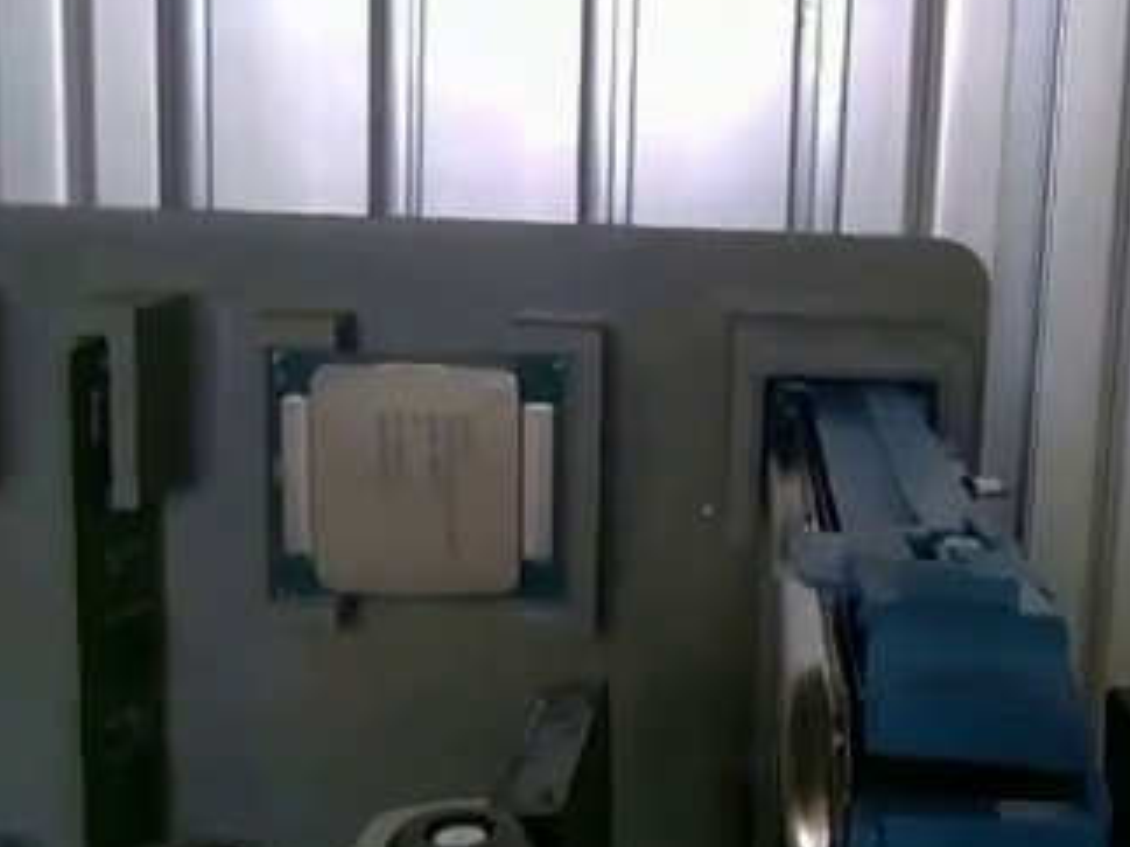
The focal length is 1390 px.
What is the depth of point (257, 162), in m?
0.254
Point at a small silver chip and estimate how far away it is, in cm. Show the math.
Pixel: (411, 467)
Opposite edges: (404, 365), (404, 596)
Size in pixels = 596 − 365 = 231 px
Real size ≈ 4.1 cm
Distance from the camera = focal length × real size / size in pixels = 1390 × 4.1 / 231 = 24.7 cm
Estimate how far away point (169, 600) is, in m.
0.257
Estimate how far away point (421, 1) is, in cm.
25.1
